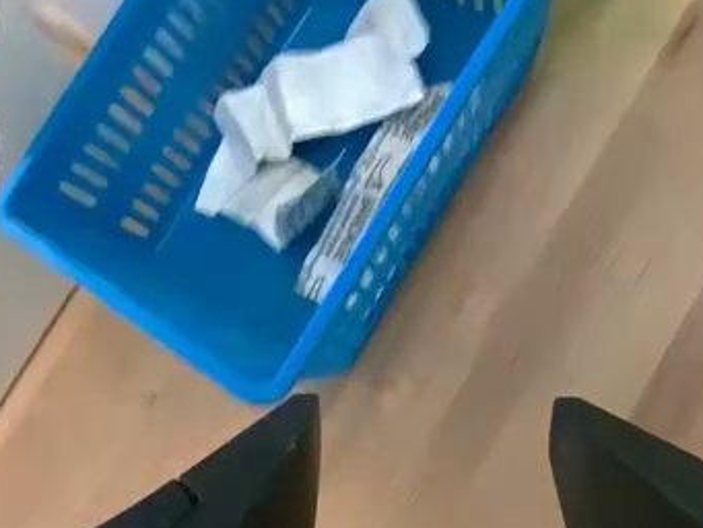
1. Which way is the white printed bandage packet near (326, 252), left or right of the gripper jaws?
Left.
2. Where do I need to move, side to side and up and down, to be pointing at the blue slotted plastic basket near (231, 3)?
Left by 5.9 cm, up by 8.0 cm.
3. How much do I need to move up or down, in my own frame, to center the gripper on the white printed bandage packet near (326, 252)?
Up by 0.3 cm.
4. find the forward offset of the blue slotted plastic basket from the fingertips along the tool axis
Roughly 14.8 cm.
